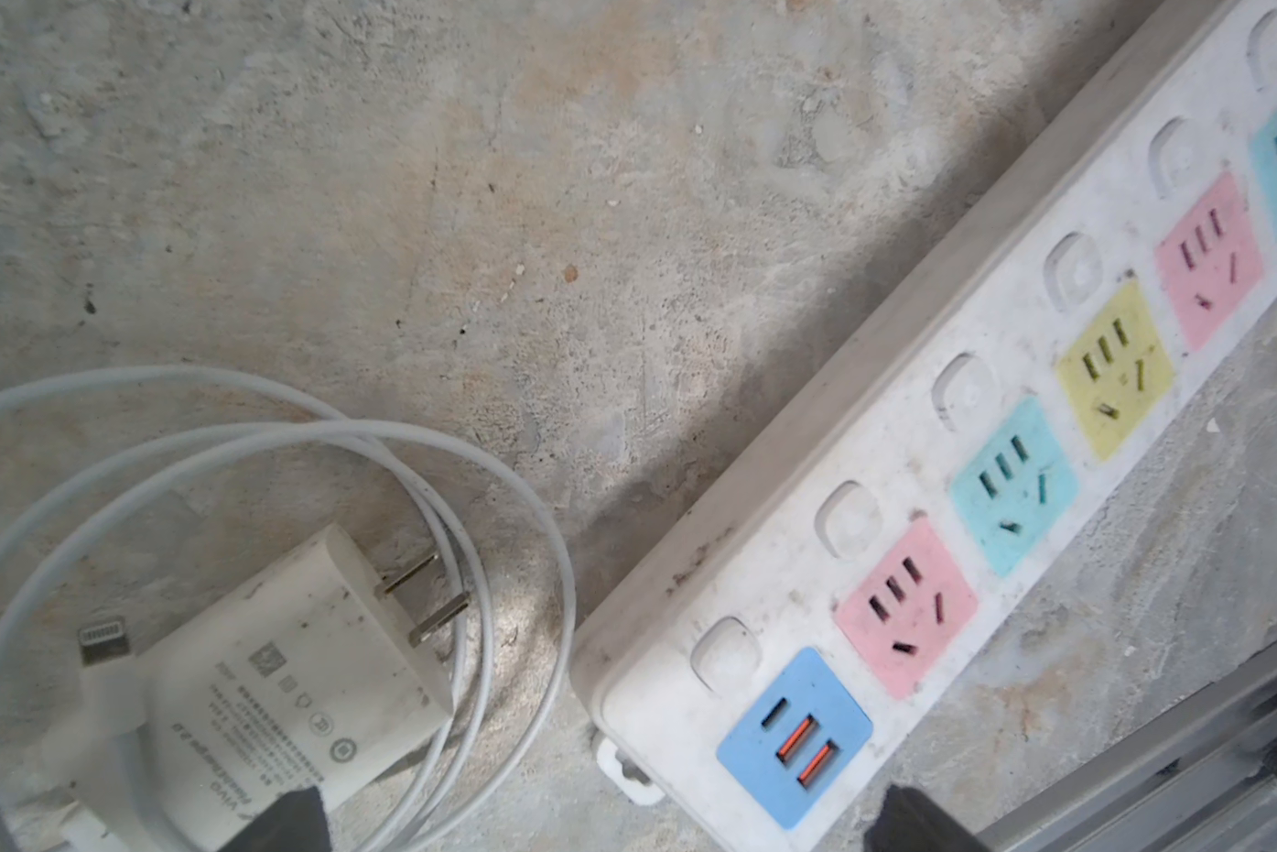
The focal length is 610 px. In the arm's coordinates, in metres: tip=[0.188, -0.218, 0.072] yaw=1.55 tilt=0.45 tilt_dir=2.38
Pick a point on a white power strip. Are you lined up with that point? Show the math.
White power strip: pixel (770, 652)
Going straight down, the gripper lands at: (514, 638)
Error right in the picture ≈ 0.056 m
Error up in the picture ≈ 0.001 m
Picture right, in the arm's axes = (cos(yaw), sin(yaw)) = (cos(1.55), sin(1.55)) = (0.021, 1.000)
Picture up, in the arm's axes = (-sin(yaw), cos(yaw)) = (-1.000, 0.021)
Move = error right * picture right + error up * picture up = 0.056 * (0.021, 1.000) + 0.001 * (-1.000, 0.021) = (0.000, 0.056) m
Target = tip + move = (0.188, -0.218) + (0.000, 0.056) = (0.188, -0.162) m
Length of the move = sqrt(0.000^2 + 0.056^2) = 0.056 m
Lined up (within 0.02 m)? 0.056 >= 0.02, so no
